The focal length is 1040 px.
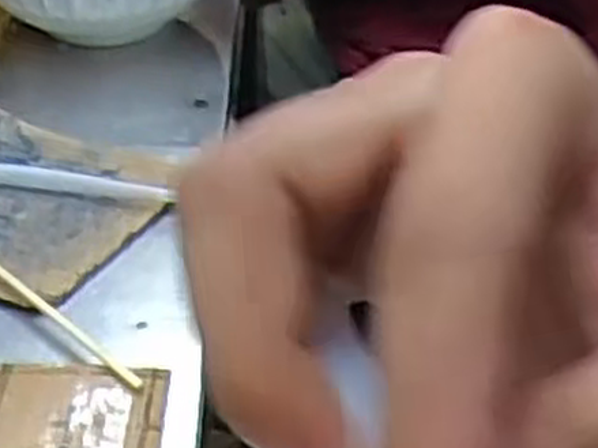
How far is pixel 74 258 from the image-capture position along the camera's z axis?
1.736 ft

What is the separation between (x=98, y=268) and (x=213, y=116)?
171 mm

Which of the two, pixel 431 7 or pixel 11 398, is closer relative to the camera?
pixel 11 398

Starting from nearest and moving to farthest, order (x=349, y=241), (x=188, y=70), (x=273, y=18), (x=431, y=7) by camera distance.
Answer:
(x=349, y=241)
(x=188, y=70)
(x=431, y=7)
(x=273, y=18)

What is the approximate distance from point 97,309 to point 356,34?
459 mm

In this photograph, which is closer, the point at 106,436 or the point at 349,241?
the point at 349,241

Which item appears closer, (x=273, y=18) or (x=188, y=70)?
(x=188, y=70)

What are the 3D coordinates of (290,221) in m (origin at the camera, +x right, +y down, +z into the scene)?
(-0.001, 0.000, 0.143)

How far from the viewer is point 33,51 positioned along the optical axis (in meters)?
0.745

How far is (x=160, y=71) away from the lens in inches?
27.61

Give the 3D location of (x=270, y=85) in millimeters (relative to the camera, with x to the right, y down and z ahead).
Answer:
(-28, -139, 1034)

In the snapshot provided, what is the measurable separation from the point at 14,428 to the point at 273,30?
67.0cm

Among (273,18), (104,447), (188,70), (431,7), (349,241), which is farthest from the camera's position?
(273,18)

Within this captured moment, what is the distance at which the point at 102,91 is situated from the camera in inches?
27.20

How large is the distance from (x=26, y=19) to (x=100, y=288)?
0.275 metres

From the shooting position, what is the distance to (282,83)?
1050 mm

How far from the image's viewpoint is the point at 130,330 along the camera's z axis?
0.488m

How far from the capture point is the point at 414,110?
160 mm

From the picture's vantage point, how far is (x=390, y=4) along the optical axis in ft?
2.749

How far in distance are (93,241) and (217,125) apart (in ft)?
0.497

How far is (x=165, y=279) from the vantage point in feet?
1.725

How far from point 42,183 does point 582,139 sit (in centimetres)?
46.0

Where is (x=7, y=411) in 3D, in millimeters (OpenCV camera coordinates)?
(-118, 76, 434)
